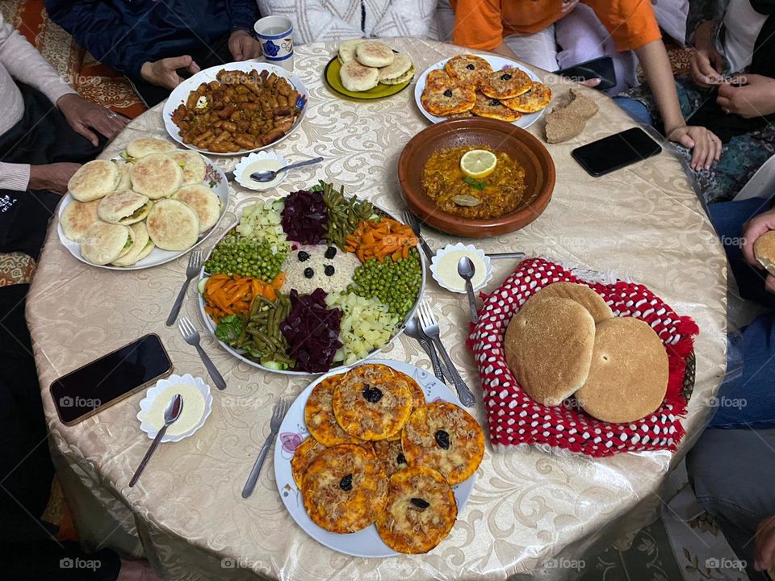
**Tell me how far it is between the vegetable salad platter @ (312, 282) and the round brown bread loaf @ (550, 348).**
~0.378 m

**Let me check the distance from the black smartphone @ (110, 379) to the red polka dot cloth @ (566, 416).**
~0.624 m

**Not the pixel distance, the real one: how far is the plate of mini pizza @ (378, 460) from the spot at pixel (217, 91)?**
~0.827 m

